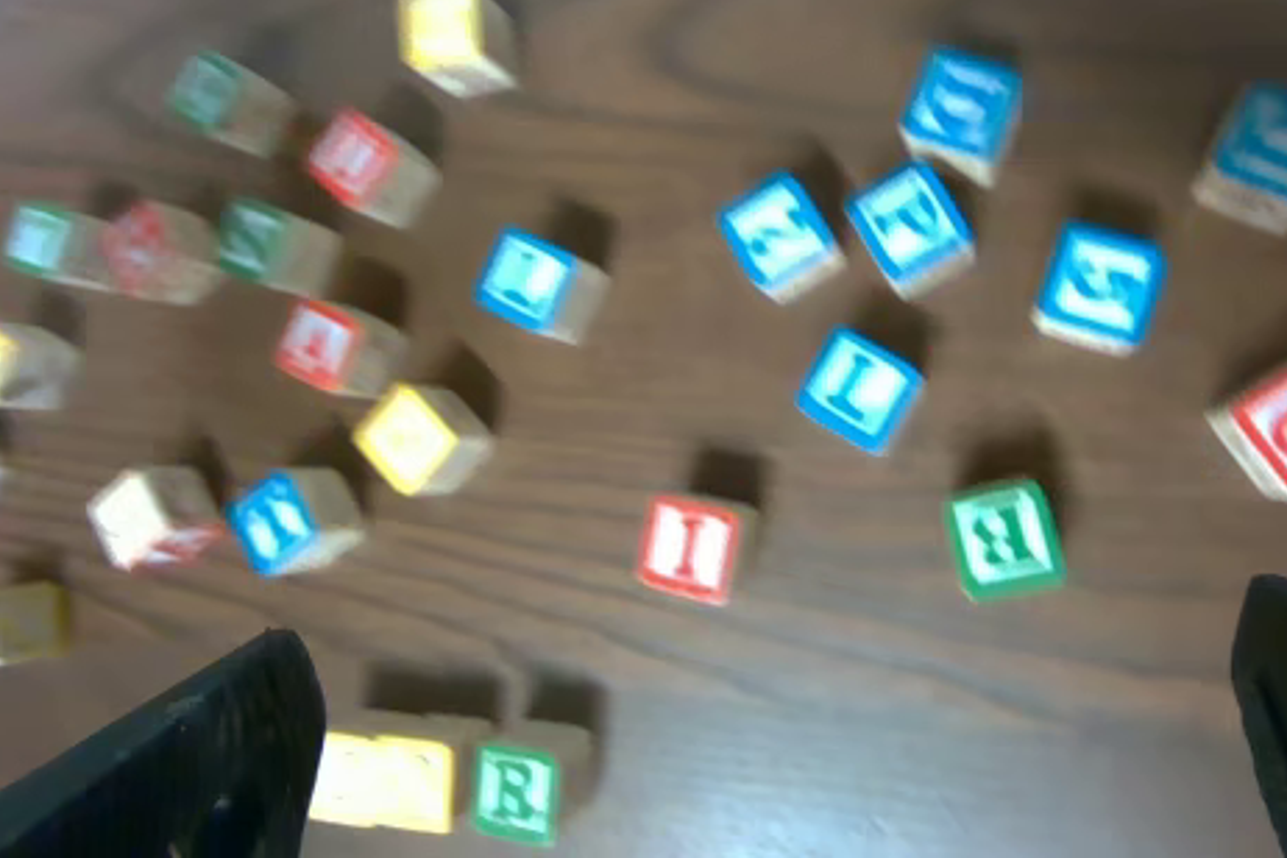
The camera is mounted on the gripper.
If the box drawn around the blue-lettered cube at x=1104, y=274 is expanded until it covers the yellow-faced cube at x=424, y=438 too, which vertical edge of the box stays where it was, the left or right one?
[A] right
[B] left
A
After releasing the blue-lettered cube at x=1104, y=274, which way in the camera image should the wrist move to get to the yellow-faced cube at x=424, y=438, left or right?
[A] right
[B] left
B
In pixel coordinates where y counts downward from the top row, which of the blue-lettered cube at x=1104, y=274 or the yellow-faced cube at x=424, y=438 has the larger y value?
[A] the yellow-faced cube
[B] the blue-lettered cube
A
